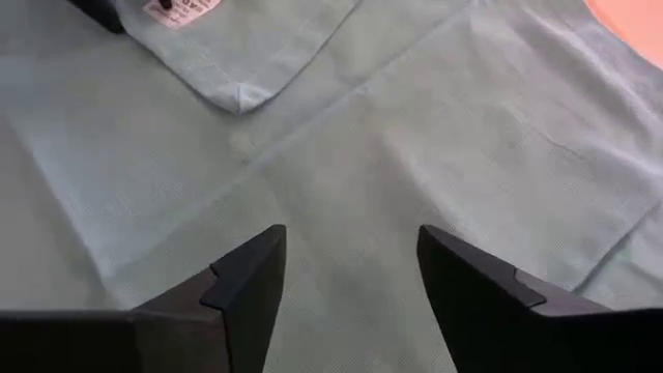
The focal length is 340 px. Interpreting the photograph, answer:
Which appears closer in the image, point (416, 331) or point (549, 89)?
point (416, 331)

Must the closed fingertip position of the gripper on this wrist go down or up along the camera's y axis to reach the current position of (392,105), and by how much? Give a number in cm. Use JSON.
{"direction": "up", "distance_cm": 5.5}

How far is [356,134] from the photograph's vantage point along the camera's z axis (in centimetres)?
14.2

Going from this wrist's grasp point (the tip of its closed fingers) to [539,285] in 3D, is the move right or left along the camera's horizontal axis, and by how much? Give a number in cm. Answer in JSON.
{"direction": "right", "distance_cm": 3.1}

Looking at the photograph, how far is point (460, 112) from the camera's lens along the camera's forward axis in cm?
15.1

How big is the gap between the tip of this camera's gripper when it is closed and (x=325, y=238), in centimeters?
2.2

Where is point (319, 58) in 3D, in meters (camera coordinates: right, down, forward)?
(-0.006, -0.060, 0.155)

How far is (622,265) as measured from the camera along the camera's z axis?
5.23 inches

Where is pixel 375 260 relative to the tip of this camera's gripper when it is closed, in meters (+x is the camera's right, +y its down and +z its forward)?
(0.006, 0.008, 0.015)

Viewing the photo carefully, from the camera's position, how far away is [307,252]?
0.413 ft

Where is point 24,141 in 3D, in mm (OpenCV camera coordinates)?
(-124, -19, 134)

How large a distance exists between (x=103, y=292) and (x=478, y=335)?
4.82 inches

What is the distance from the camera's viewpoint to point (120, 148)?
13.7 centimetres

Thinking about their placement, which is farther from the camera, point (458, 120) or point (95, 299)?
point (458, 120)

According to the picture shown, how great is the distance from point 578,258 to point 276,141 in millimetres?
131

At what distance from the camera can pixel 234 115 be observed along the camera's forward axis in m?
0.143

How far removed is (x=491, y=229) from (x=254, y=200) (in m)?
0.095

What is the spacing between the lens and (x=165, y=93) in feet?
0.477

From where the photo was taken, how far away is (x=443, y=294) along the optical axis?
89 millimetres

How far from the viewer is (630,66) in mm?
165

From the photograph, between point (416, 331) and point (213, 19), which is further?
point (213, 19)

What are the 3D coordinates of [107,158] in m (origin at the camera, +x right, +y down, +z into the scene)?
(-0.091, -0.012, 0.135)

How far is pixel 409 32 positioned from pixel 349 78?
4.0 cm

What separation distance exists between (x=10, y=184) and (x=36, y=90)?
0.044 metres
